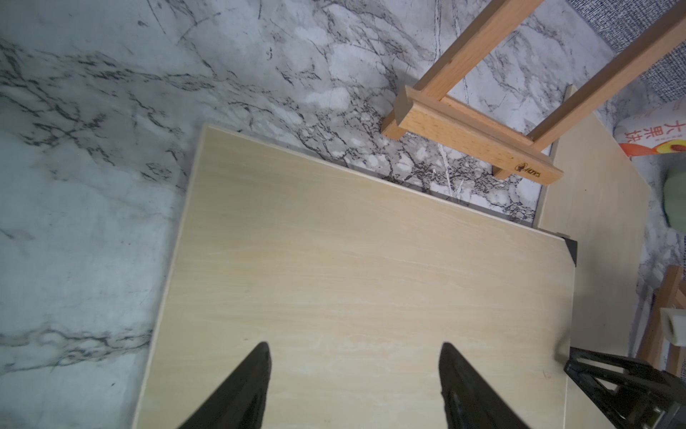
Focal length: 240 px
[request] how much do i slide the jaws over and up or down so they're lined up on the wooden easel @ <427, 113>
[reply] 2.2 inches to the right, then 2.9 inches up.
[request] How far is the board @ <325, 262> from my fingertips?
[reply] 4.1 inches.
